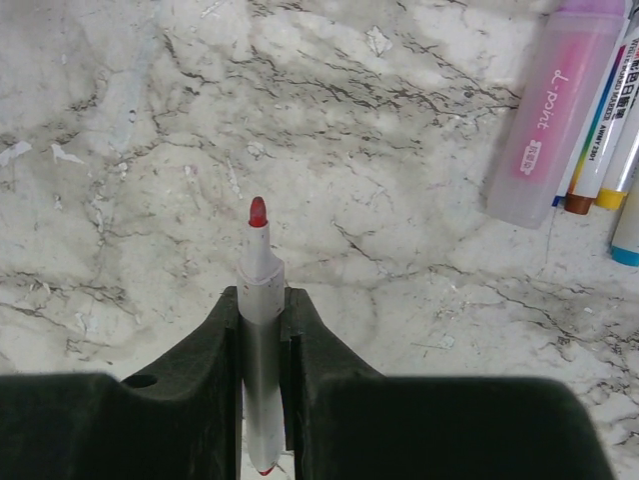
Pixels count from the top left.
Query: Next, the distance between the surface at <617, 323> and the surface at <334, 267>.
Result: roughly 5 inches
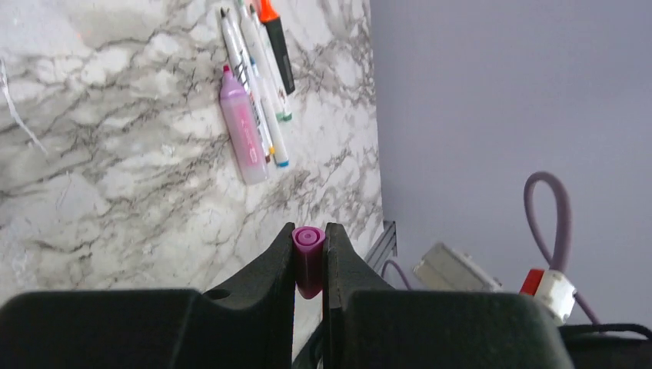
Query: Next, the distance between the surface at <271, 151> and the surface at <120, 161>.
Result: roughly 6 inches
